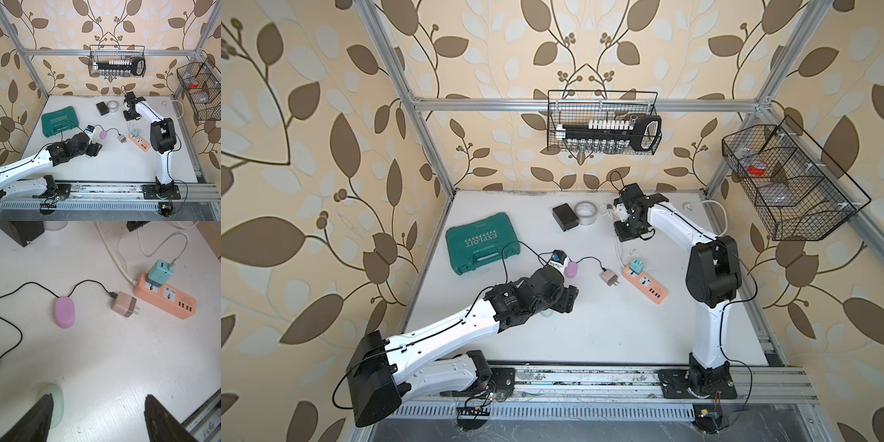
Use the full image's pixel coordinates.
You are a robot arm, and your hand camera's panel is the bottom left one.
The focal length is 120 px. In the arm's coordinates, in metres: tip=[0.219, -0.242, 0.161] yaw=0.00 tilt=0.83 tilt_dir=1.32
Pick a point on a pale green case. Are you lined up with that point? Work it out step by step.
Pale green case: at (57, 404)
Spot straight below the gripper: (78, 386)
Offset right in the picture: about -0.035 m
Offset up in the picture: about -0.027 m
Picture right, in the arm's axes = (cos(yaw), sin(yaw)) = (cos(0.00), sin(0.00)) = (1.000, 0.000)
Picture up, in the arm's axes = (-sin(yaw), cos(yaw)) = (0.000, 1.000)
Move = offset right * picture right + offset up * picture up = -0.035 * (1.000, 0.000) + (-0.027) * (0.000, 1.000) = (-0.035, -0.027) m
Target = tip + move = (0.219, -0.242) + (-0.035, -0.027) = (0.184, -0.269) m
Length of the move = sqrt((-0.035)^2 + (-0.027)^2) = 0.044 m
Lined up (within 0.02 m)? 0.044 >= 0.02, so no
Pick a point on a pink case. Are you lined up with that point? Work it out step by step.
Pink case: at (64, 314)
Spot straight below the gripper: (78, 386)
Offset right in the picture: about -0.035 m
Offset up in the picture: about 0.123 m
Picture right, in the arm's axes = (cos(yaw), sin(yaw)) = (cos(0.00), sin(0.00)) = (1.000, 0.000)
Picture up, in the arm's axes = (-sin(yaw), cos(yaw)) = (0.000, 1.000)
Move = offset right * picture right + offset up * picture up = -0.035 * (1.000, 0.000) + 0.123 * (0.000, 1.000) = (-0.035, 0.123) m
Target = tip + move = (0.219, -0.242) + (-0.035, 0.123) = (0.184, -0.119) m
Length of the move = sqrt((-0.035)^2 + 0.123^2) = 0.128 m
Lined up (within 0.02 m)? 0.128 >= 0.02, so no
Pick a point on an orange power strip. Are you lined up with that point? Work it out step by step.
Orange power strip: at (169, 303)
Spot straight below the gripper: (78, 386)
Offset right in the picture: about 0.205 m
Offset up in the picture: about 0.171 m
Picture right, in the arm's axes = (cos(yaw), sin(yaw)) = (cos(0.00), sin(0.00)) = (1.000, 0.000)
Picture up, in the arm's axes = (-sin(yaw), cos(yaw)) = (0.000, 1.000)
Move = offset right * picture right + offset up * picture up = 0.205 * (1.000, 0.000) + 0.171 * (0.000, 1.000) = (0.205, 0.171) m
Target = tip + move = (0.219, -0.242) + (0.205, 0.171) = (0.424, -0.071) m
Length of the move = sqrt(0.205^2 + 0.171^2) = 0.267 m
Lined up (within 0.02 m)? 0.267 >= 0.02, so no
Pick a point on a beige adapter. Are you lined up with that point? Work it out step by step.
Beige adapter: at (124, 304)
Spot straight below the gripper: (78, 386)
Offset right in the picture: about 0.090 m
Offset up in the picture: about 0.158 m
Picture right, in the arm's axes = (cos(yaw), sin(yaw)) = (cos(0.00), sin(0.00)) = (1.000, 0.000)
Picture up, in the arm's axes = (-sin(yaw), cos(yaw)) = (0.000, 1.000)
Move = offset right * picture right + offset up * picture up = 0.090 * (1.000, 0.000) + 0.158 * (0.000, 1.000) = (0.090, 0.158) m
Target = tip + move = (0.219, -0.242) + (0.090, 0.158) = (0.309, -0.084) m
Length of the move = sqrt(0.090^2 + 0.158^2) = 0.182 m
Lined up (within 0.02 m)? 0.182 >= 0.02, so no
